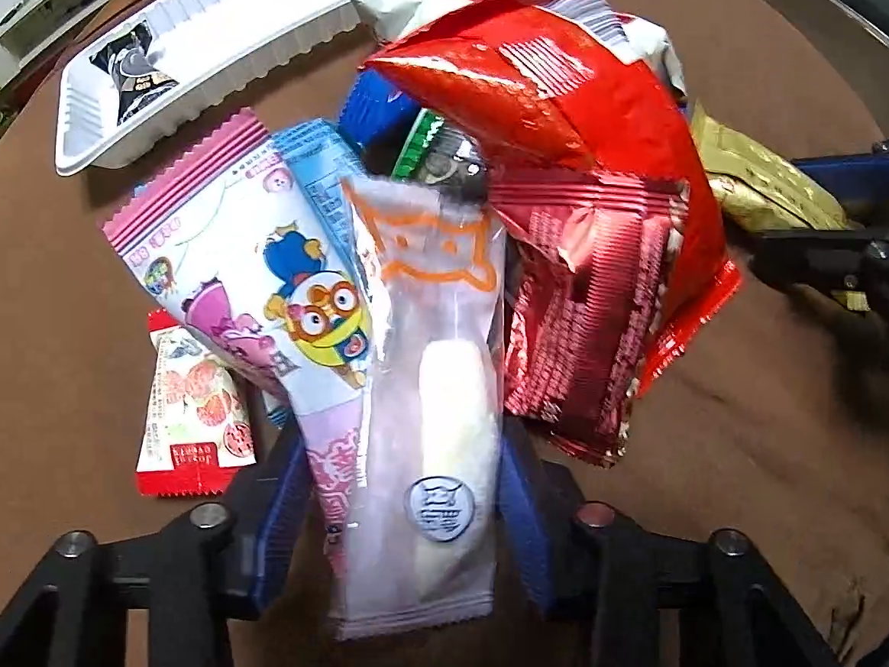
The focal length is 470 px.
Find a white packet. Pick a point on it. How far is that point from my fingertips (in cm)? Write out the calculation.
Where the fingertips would meet: at (399, 430), depth ≈ 13.1 cm
White packet: at (417, 544), depth ≈ 8.8 cm
Ahead = object depth − fingertip depth = 8.8 − 13.1 = -4.3 cm
Right of the fingertips ≈ 0.4 cm
Down from the fingertips ≈ 1.3 cm
Straight-line distance = √(ahead² + right² + down²) = √((-4.3)² + 0.4² + 1.3²) = 4.5 cm
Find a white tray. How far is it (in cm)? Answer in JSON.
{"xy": [264, 6], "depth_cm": 27.5}
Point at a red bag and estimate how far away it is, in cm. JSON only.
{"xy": [523, 68], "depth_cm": 8.3}
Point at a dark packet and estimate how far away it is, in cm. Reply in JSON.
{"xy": [124, 58], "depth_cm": 21.9}
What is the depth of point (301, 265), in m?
0.10
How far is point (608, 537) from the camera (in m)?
0.07
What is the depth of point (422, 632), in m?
0.10
